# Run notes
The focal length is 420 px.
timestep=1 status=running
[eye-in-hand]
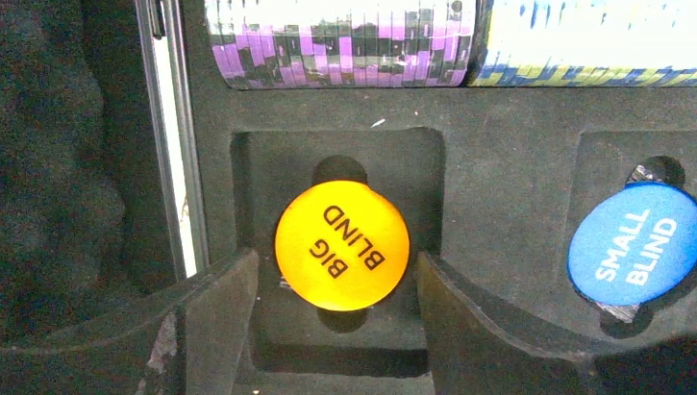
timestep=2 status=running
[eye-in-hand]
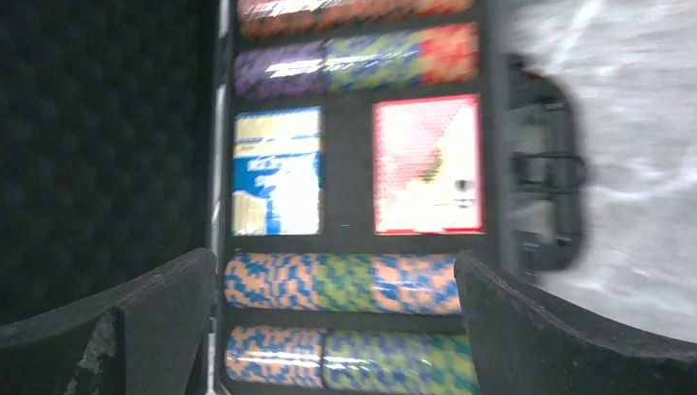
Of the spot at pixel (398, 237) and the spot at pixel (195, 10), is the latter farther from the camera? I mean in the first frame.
no
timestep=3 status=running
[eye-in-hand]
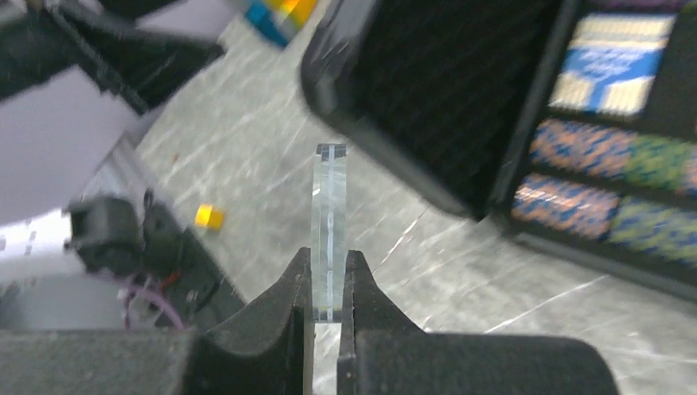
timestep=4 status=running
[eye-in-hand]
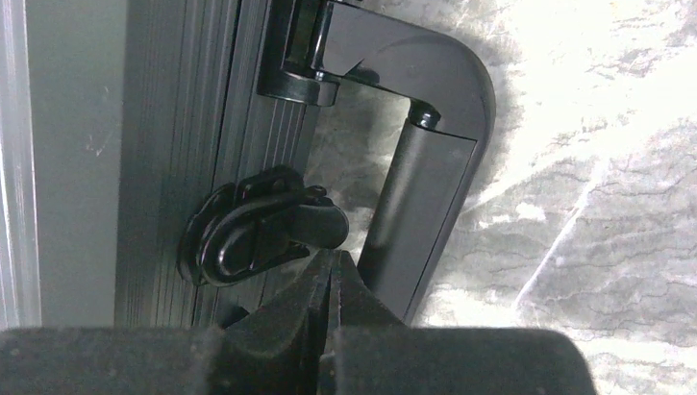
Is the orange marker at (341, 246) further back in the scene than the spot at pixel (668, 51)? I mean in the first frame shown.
yes
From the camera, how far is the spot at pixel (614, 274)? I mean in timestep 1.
152 mm
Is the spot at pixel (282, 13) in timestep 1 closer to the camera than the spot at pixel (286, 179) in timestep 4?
yes
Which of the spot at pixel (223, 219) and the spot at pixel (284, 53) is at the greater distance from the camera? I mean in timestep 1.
the spot at pixel (223, 219)
